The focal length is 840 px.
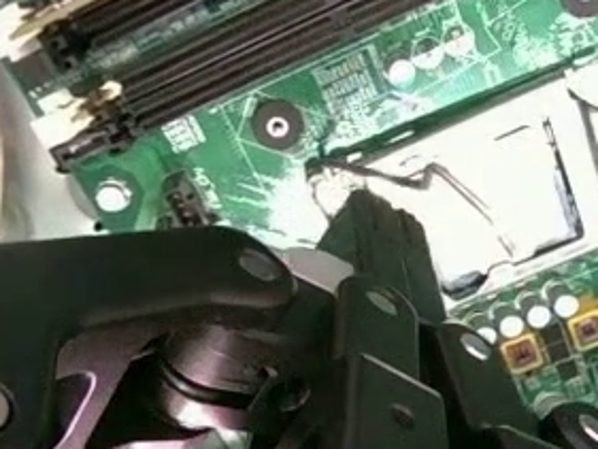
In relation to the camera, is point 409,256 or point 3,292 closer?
point 3,292

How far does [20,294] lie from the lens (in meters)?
0.088

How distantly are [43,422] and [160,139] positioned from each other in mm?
134

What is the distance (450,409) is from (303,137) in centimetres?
10.6

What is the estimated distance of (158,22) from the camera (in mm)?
188

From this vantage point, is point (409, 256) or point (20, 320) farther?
point (409, 256)

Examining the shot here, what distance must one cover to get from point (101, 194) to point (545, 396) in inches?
5.29

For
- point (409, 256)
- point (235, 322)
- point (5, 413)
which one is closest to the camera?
point (5, 413)

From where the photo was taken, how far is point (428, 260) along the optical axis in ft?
0.493

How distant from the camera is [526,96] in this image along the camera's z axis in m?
0.196

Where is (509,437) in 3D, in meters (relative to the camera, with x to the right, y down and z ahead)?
(0.025, 0.025, 0.098)

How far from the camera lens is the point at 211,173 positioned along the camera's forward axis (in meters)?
0.207

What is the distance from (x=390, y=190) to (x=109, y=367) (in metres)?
0.116

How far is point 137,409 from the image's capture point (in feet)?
0.358

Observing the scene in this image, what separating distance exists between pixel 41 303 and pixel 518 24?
5.52 inches

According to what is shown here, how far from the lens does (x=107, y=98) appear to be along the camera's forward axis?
0.190 metres

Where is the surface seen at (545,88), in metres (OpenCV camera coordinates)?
(0.057, -0.031, 0.196)

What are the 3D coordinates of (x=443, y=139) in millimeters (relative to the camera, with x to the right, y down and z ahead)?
(34, -20, 198)

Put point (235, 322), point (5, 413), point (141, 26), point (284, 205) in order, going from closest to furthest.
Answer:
1. point (5, 413)
2. point (235, 322)
3. point (141, 26)
4. point (284, 205)

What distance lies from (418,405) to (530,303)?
13.0cm

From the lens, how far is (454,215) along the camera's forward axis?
206 mm

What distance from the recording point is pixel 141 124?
7.67 inches
